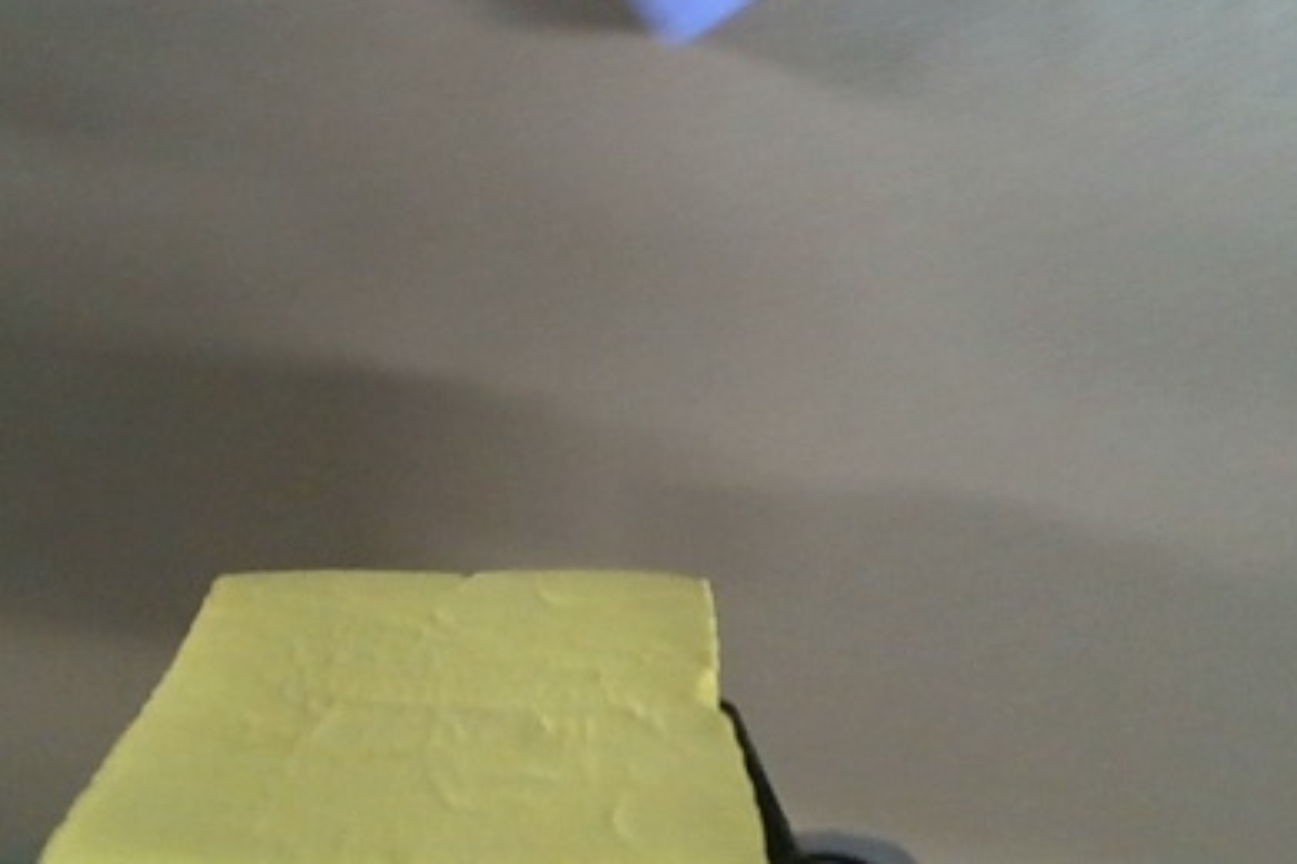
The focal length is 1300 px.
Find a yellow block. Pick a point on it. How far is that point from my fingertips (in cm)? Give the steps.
Where the fingertips would meet: pixel (455, 752), depth ≈ 16.4 cm
Yellow block: pixel (425, 825), depth ≈ 10.9 cm
Forward = object depth − fingertip depth = 10.9 − 16.4 = -5.5 cm
Right of the fingertips ≈ 0.1 cm
Down from the fingertips ≈ -1.4 cm
Distance = √(forward² + right² + down²) = √((-5.5)² + 0.1² + (-1.4)²) = 5.7 cm
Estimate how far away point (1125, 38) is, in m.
0.227
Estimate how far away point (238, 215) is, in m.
0.251
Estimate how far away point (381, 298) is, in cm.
25.3
